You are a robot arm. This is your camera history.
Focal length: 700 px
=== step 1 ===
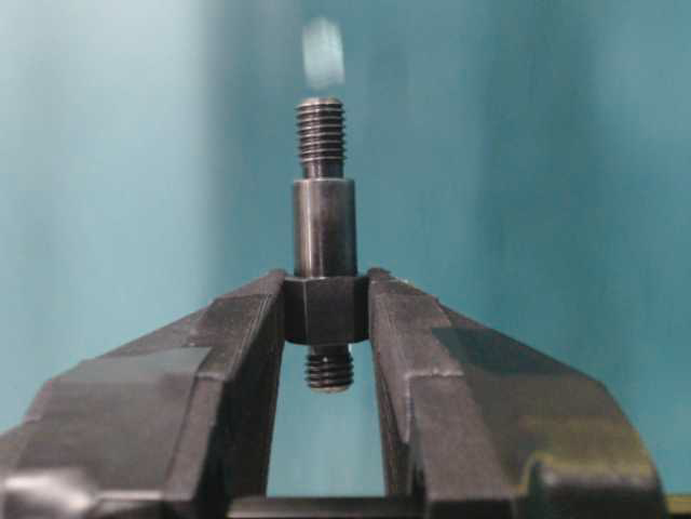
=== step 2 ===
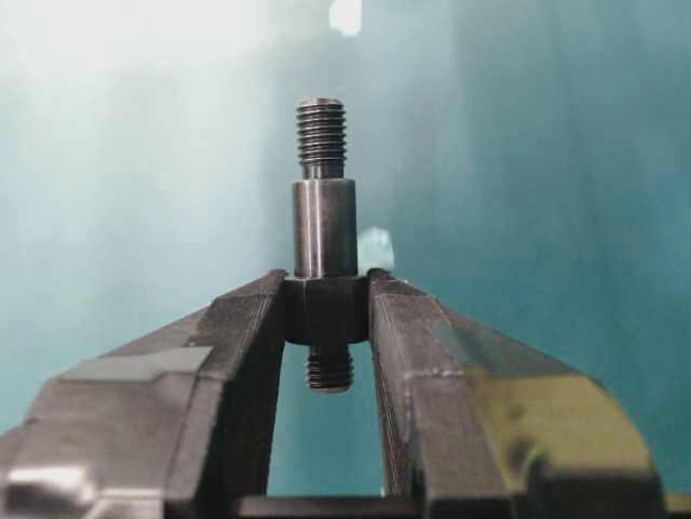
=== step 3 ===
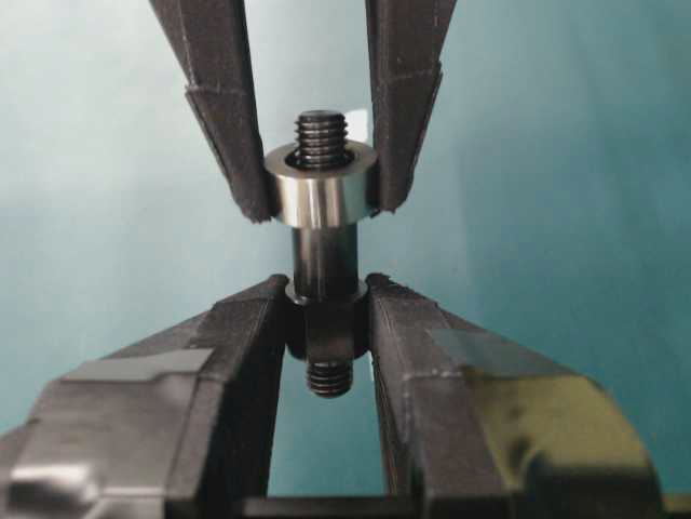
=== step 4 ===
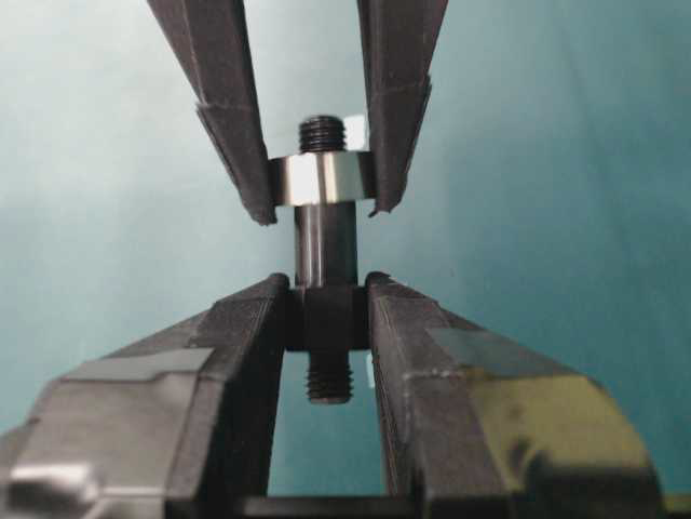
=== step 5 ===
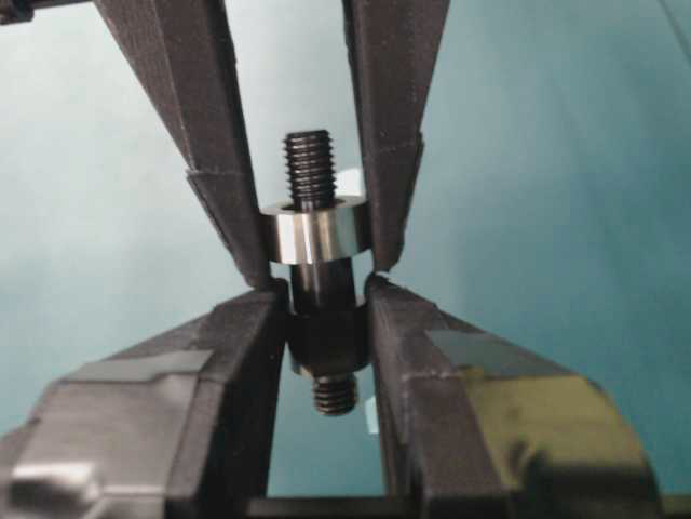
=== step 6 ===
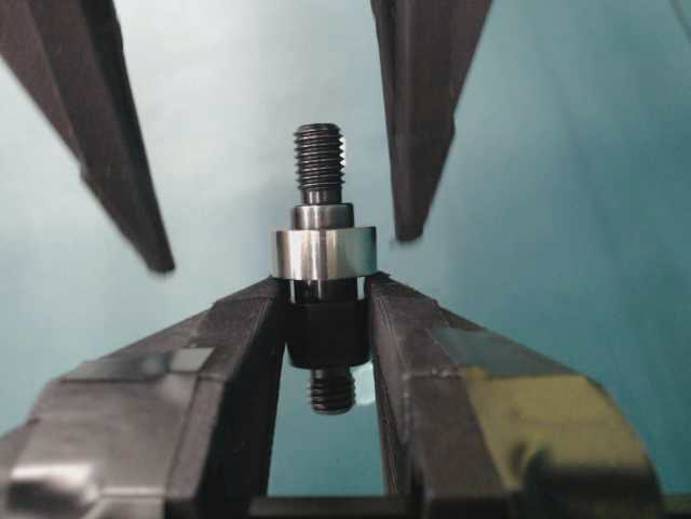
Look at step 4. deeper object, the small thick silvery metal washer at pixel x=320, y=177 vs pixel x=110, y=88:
pixel x=110, y=88
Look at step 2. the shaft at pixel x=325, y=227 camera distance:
0.154 m
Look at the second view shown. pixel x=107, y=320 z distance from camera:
0.219 m
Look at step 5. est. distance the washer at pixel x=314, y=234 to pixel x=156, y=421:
0.083 m
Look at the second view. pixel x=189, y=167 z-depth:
0.222 m
